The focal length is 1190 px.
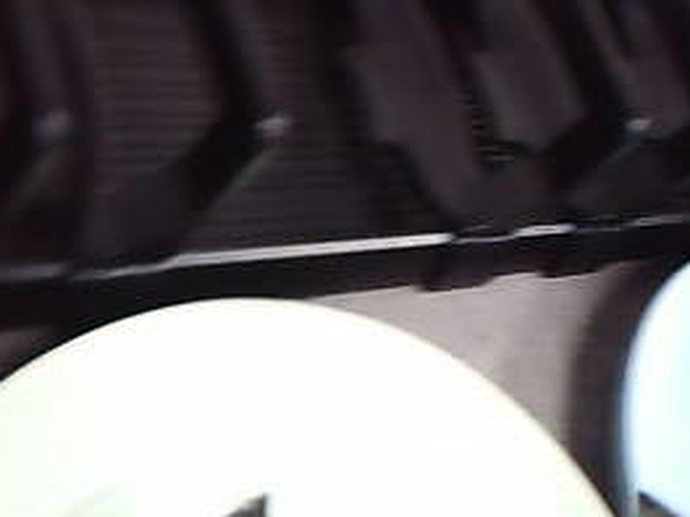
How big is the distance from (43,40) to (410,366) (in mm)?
128

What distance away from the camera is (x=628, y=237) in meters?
0.383

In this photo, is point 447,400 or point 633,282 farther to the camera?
point 633,282

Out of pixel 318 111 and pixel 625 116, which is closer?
pixel 625 116

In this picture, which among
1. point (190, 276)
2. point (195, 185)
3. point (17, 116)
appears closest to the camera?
point (17, 116)

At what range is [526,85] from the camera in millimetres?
374

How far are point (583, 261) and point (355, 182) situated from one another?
86 mm

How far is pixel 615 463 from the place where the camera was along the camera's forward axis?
0.356 meters

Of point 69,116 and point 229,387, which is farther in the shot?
point 229,387

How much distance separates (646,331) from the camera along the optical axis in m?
0.370

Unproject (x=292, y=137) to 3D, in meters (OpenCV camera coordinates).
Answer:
(-0.015, -0.035, 0.348)

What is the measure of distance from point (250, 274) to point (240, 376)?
3.0cm

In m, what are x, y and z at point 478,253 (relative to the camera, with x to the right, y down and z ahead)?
(0.039, -0.002, 0.349)

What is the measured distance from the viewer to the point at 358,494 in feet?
1.011

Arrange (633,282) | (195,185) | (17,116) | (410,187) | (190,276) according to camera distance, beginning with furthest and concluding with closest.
1. (633,282)
2. (410,187)
3. (190,276)
4. (195,185)
5. (17,116)

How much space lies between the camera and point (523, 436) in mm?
314

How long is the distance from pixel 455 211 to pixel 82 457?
12.8cm

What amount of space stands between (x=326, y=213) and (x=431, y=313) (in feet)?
0.149

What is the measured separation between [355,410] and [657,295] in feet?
0.476

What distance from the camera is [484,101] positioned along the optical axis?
14.49 inches

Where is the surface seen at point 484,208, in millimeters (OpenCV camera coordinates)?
(40, -14, 341)

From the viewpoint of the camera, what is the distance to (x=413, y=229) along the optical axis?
1.114 ft

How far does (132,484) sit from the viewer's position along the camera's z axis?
27.8 centimetres
